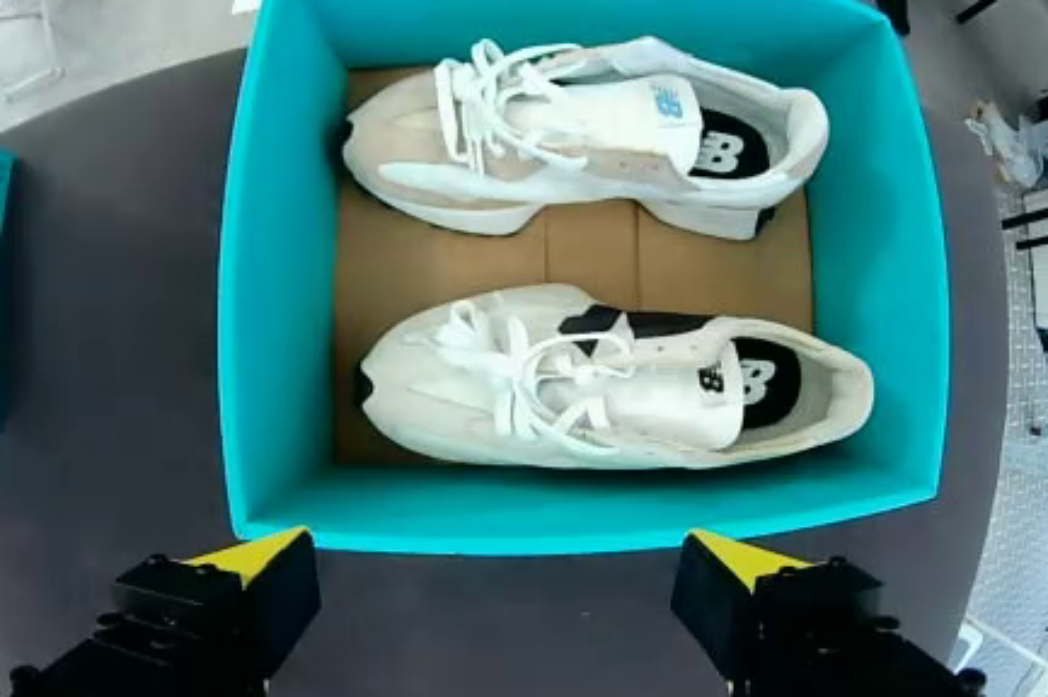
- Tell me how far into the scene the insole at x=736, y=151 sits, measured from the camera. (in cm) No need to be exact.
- 29 centimeters.
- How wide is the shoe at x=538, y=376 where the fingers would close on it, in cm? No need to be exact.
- 8 centimeters.
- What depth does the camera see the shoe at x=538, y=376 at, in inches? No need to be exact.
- 10 inches.
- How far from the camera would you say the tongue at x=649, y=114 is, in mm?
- 240 millimeters.
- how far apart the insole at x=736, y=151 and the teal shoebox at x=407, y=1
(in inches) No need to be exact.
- 9 inches.
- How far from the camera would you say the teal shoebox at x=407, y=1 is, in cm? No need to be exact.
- 25 centimeters.
